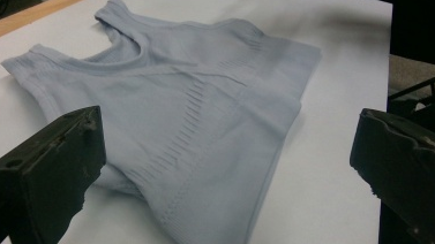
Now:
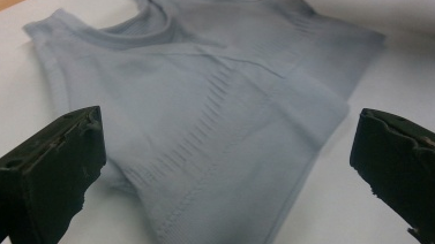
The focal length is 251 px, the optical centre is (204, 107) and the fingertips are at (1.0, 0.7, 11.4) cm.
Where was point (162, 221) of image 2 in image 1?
[164, 210]
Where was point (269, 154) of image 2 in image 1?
[244, 148]
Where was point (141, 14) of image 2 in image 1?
[115, 45]
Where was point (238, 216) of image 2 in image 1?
[227, 200]
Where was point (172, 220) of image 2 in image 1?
[173, 208]
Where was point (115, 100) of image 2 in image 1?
[107, 117]
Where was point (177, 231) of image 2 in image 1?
[178, 217]
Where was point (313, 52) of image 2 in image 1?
[267, 65]
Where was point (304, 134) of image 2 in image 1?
[269, 128]
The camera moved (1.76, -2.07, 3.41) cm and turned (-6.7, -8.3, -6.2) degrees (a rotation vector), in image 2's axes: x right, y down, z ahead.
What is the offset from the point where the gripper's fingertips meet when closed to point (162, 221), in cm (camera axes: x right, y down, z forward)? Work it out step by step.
In image 1: (164, 210)
Lens distortion: small
Corrected for the turn = (164, 210) rotated by (6.7, 8.3, 6.2) degrees = (193, 173)
Disparity in y = 173 - 221 = -48 px
Pixels from centre = 173 - 107 = 66 px
Depth = (focal length * move down - pixels from centre * move ahead) / disparity = (251 * (-2.07) - 66 * 3.41) / (-48) = (-519.57 - 225.06) / (-48) = -744.63 / (-48) = 15.5 cm
Right of the camera = (x - centre x) * depth / focal length = (162 - 204) * 15.5 / 251 = -2.6 cm
Down from the camera = (y - centre y) * depth / focal length = (221 - 107) * 15.5 / 251 = 7.0 cm
From the fingertips = (right, down, depth) - fingertips = (-2.6, 7.0, 15.5) - (1.0, 0.7, 11.4) = (-3.6, 6.3, 4.1) cm
Is that point where the fingertips would close? no
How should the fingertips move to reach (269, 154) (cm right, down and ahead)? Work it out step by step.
In image 1: (244, 148)
Lens distortion: small
Corrected for the turn = (244, 148) rotated by (6.7, 8.3, 6.2) degrees = (278, 125)
Disparity in y = 125 - 154 = -29 px
Pixels from centre = 125 - 107 = 18 px
Depth = (focal length * move down - pixels from centre * move ahead) / disparity = (251 * (-2.07) - 18 * 3.41) / (-29) = (-519.57 - 61.38) / (-29) = -580.95 / (-29) = 20.0 cm
Right of the camera = (x - centre x) * depth / focal length = (269 - 204) * 20.0 / 251 = 5.2 cm
Down from the camera = (y - centre y) * depth / focal length = (154 - 107) * 20.0 / 251 = 3.7 cm
From the fingertips = (right, down, depth) - fingertips = (5.2, 3.7, 20.0) - (1.0, 0.7, 11.4) = (4.2, 3.0, 8.6) cm
Is that point where the fingertips would close? no
